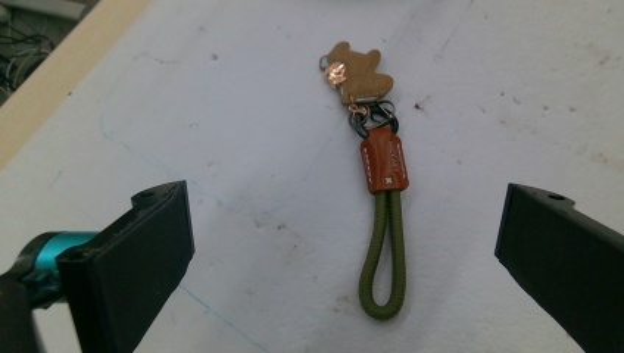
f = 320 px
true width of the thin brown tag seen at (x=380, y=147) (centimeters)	2
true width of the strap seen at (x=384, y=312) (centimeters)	2
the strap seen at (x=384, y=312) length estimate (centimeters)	7
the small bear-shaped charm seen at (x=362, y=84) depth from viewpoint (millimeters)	205
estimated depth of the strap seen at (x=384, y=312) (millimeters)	161
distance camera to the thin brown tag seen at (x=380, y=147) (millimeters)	183
